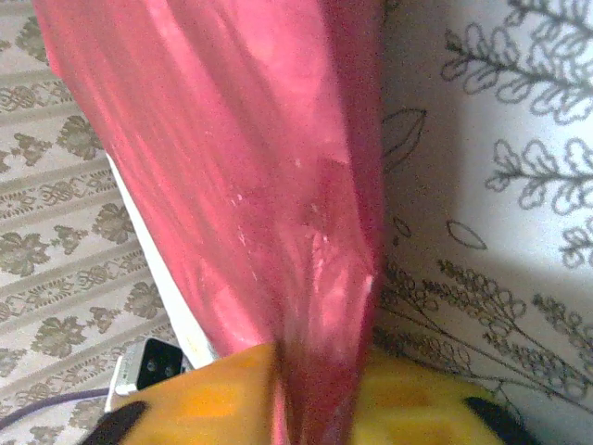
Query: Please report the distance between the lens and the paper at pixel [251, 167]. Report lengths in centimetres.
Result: 8.3
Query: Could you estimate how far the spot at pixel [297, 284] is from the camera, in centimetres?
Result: 8.2
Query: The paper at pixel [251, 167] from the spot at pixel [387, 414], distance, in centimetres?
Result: 5.7
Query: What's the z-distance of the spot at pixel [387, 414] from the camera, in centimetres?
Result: 5.9
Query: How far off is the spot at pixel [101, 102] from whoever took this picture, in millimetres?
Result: 173
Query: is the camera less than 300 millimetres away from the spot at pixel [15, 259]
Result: No.
